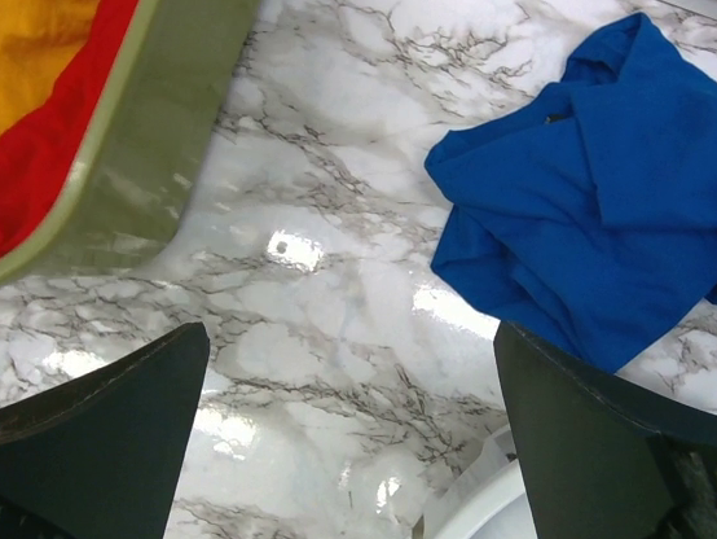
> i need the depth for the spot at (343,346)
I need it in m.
0.39
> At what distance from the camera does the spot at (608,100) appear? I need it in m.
0.33
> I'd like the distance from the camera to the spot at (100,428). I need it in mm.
93
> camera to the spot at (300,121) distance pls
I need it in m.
0.40
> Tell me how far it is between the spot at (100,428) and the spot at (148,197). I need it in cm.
26
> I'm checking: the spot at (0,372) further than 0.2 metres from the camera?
Yes
